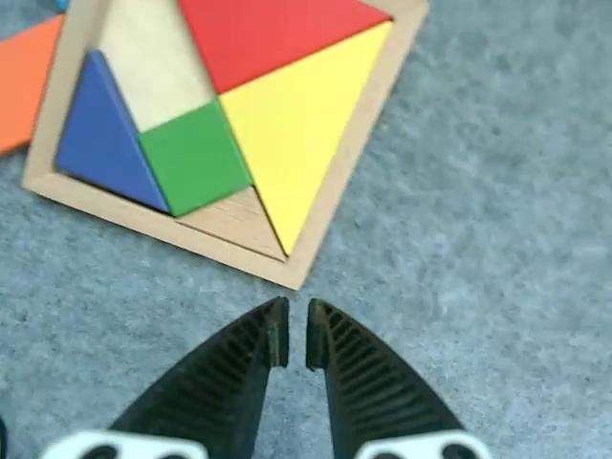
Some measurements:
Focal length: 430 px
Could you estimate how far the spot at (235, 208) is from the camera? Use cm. 17.3 centimeters
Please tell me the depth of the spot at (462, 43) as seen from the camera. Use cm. 16.5 centimeters
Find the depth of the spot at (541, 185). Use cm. 17.6 centimeters
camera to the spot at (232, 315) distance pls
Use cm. 19.3 centimeters
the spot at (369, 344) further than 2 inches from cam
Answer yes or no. Yes
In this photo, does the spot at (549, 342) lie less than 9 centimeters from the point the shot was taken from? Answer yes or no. No
